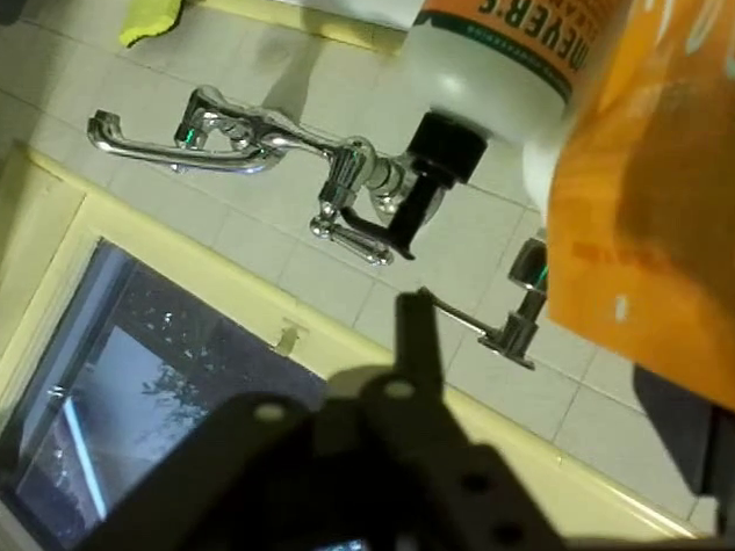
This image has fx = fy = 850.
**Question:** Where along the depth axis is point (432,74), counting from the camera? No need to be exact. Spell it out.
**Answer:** thirty-two centimetres

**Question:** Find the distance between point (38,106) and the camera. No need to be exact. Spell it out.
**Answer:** one hundred nineteen centimetres

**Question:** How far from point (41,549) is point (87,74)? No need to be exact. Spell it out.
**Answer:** sixty-one centimetres

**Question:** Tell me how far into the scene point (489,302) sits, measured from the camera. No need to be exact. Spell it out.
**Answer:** seventy centimetres

